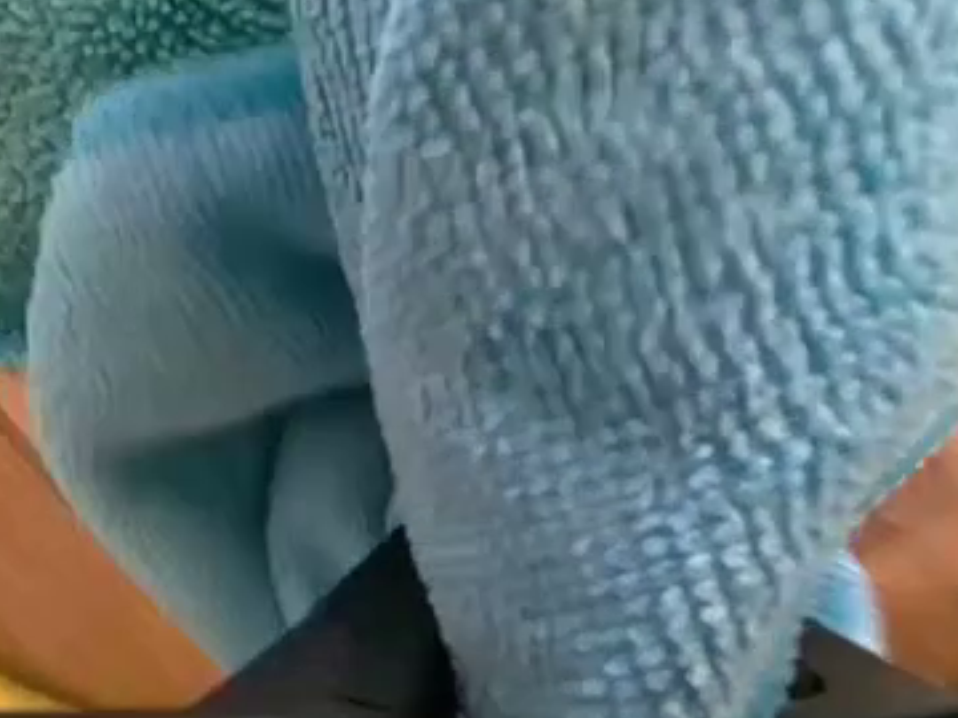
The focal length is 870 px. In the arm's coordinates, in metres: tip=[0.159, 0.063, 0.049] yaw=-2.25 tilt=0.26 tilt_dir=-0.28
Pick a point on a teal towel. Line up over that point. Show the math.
Teal towel: pixel (674, 360)
Spot straight below the gripper: (531, 532)
Error right in the image ≈ 0.010 m
Error up in the image ≈ 0.026 m
Image right, in the arm's axes = (cos(yaw), sin(yaw)) = (cos(-2.25), sin(-2.25)) = (-0.628, -0.778)
Image up, in the arm's axes = (-sin(yaw), cos(yaw)) = (0.778, -0.628)
Move = error right × image right + error up × image up = 0.010 × (-0.628, -0.778) + 0.026 × (0.778, -0.628) = (0.014, -0.024) m
Goal = tip + move = (0.159, 0.063) + (0.014, -0.024) = (0.173, 0.039) m
Distance to move = √(0.014² + (-0.024)²) = 0.028 m
Lined up before the move (within 0.02 m)? 0.028 ≥ 0.02, so no
